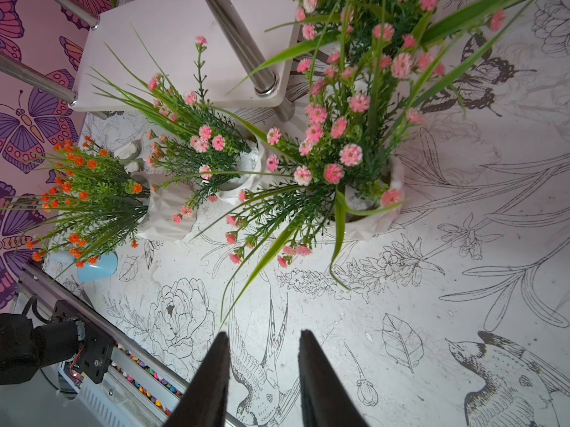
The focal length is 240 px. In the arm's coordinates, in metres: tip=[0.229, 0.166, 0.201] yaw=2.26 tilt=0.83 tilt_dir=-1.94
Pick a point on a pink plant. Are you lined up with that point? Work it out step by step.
Pink plant: at (351, 153)
Where the gripper would land if lowered vertically: (347, 299)
Offset right in the picture ≈ 0.034 m
Offset up in the picture ≈ 0.085 m
Picture right, in the arm's axes = (cos(yaw), sin(yaw)) = (cos(2.26), sin(2.26)) = (-0.636, 0.772)
Picture up, in the arm's axes = (-sin(yaw), cos(yaw)) = (-0.772, -0.636)
Move = offset right * picture right + offset up * picture up = 0.034 * (-0.636, 0.772) + 0.085 * (-0.772, -0.636) = (-0.087, -0.028) m
Target = tip + move = (0.229, 0.166) + (-0.087, -0.028) = (0.142, 0.138) m
Length of the move = sqrt((-0.087)^2 + (-0.028)^2) = 0.091 m
Lined up (within 0.02 m)? 0.091 >= 0.02, so no
